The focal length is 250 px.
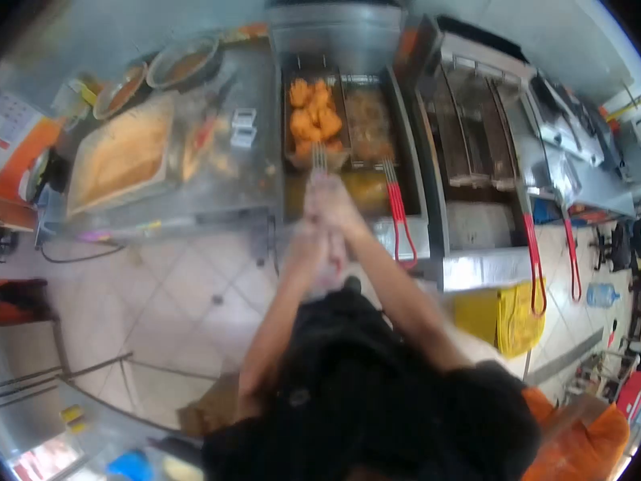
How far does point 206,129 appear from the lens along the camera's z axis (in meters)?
0.690

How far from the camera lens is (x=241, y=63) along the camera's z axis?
758 millimetres

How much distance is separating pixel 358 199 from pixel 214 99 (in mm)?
617

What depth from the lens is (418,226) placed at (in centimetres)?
62.1

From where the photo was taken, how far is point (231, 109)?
2.290 ft

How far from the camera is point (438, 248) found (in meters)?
0.602

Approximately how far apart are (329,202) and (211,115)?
1.975 feet

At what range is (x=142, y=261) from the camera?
4.761ft

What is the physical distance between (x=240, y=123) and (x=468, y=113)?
2.467ft

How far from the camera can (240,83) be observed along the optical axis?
71.6 cm

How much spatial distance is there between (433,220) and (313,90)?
501 mm

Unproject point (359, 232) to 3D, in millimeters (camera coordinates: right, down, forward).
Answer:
(61, -12, 385)

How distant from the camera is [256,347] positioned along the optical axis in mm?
358

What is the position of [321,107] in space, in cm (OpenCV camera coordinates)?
(0.4, -36.4, 60.4)

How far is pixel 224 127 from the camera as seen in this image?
687 millimetres

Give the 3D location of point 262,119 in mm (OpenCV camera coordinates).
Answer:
(-176, -372, 678)
